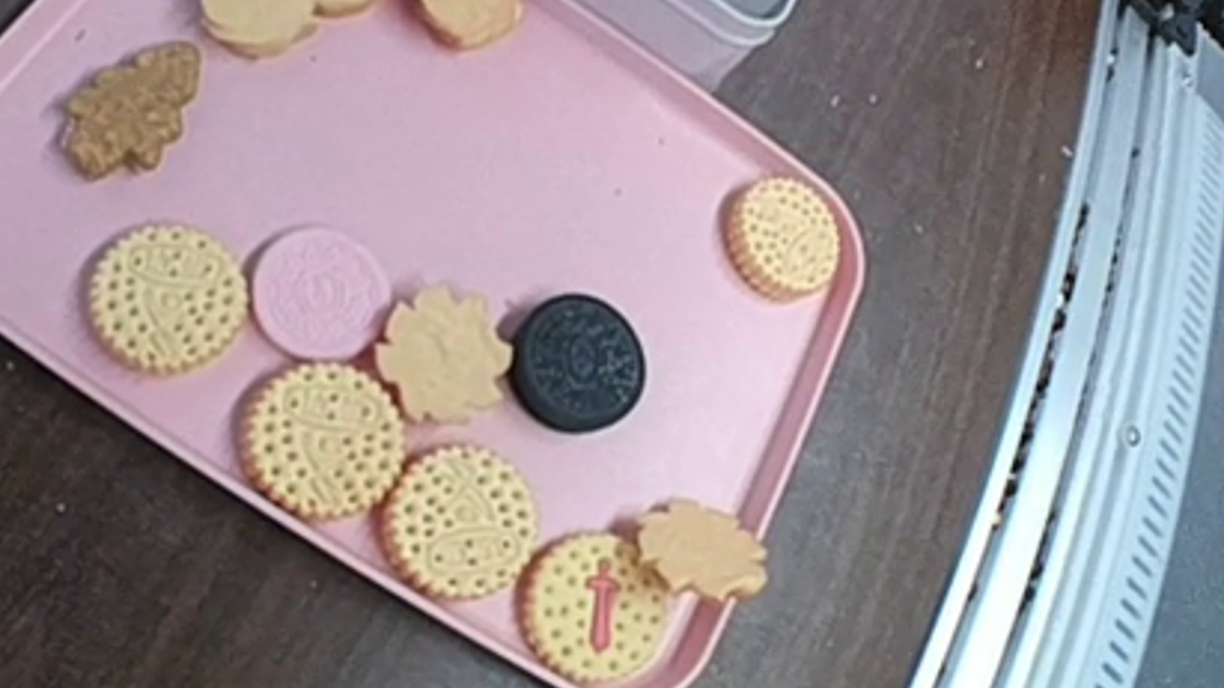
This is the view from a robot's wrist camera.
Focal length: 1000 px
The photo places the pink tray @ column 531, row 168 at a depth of 35 centimeters.
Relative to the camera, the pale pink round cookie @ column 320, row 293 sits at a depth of 31 centimeters.
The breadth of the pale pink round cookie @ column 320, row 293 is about 4 centimeters.
